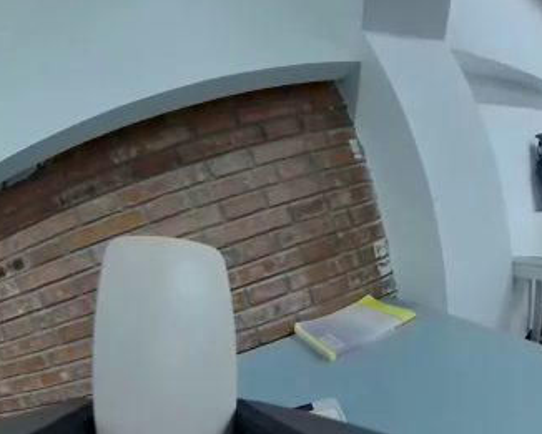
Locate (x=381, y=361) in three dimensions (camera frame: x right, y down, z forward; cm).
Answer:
(25.0, 28.0, 48.9)

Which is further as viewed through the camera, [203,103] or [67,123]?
[203,103]

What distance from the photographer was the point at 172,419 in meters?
0.06

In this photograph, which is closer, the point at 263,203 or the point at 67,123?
the point at 67,123

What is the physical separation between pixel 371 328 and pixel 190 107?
2.396 feet

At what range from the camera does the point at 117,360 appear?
5.6 cm

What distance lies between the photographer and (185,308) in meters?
0.07

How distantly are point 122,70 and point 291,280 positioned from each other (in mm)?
675

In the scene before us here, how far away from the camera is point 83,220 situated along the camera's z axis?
53.1 centimetres

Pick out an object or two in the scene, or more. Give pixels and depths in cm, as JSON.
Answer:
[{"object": "handset", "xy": [163, 378], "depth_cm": 5.9}]

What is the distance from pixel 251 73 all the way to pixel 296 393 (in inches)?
27.82

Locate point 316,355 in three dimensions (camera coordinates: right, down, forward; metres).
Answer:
(0.126, 0.315, 0.563)

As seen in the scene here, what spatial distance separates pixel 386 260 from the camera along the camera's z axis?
0.83 m

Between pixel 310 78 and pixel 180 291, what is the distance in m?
0.79

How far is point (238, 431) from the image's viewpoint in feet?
0.23

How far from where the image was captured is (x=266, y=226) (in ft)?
2.30

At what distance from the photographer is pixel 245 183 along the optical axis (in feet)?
2.28

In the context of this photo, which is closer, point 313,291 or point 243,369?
point 243,369
